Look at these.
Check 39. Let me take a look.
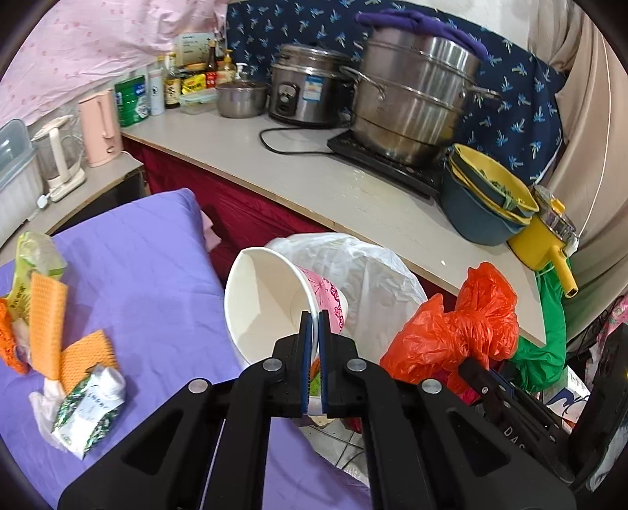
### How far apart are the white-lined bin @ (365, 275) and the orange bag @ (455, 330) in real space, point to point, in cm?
22.0 cm.

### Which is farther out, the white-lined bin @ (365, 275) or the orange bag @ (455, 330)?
The white-lined bin.

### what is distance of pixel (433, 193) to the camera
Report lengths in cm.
46.6 cm.

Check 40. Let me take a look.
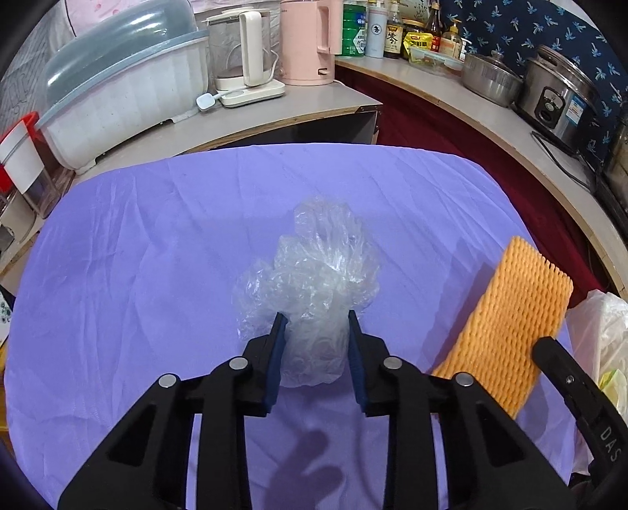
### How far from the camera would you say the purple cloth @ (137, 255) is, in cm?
16.6 cm.

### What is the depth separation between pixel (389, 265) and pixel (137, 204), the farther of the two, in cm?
2.7 cm.

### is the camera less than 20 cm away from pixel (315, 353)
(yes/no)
Yes.

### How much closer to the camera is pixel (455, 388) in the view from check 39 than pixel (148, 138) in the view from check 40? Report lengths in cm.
19.3 cm.

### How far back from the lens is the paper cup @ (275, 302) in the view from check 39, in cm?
18.8 cm.

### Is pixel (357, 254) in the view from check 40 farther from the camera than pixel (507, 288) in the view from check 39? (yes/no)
No.

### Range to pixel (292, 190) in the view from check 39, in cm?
42.8 cm.

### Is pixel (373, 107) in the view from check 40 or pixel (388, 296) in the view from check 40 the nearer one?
Pixel (388, 296) in the view from check 40.

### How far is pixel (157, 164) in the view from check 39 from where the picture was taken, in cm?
66.9 cm.

